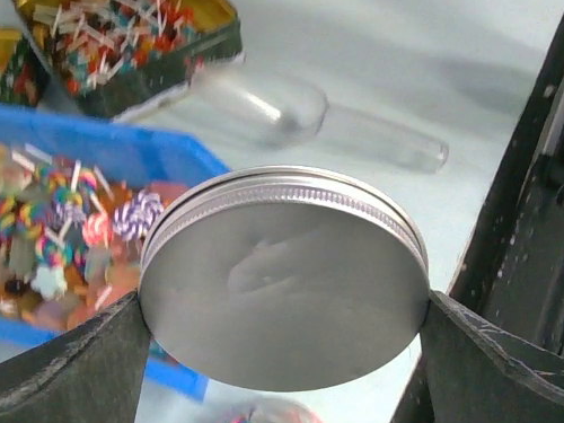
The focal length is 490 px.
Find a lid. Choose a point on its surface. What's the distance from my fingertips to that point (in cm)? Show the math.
Where the fingertips would meet: pixel (288, 299), depth ≈ 14.9 cm
Lid: pixel (284, 279), depth ≈ 12.7 cm
Ahead = object depth - fingertip depth = 12.7 - 14.9 = -2.2 cm
Right of the fingertips ≈ -0.1 cm
Down from the fingertips ≈ -0.8 cm
Distance = √(ahead² + right² + down²) = √((-2.2)² + (-0.1)² + (-0.8)²) = 2.3 cm
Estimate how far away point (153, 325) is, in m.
0.133
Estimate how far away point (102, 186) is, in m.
0.357
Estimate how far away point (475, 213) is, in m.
0.413
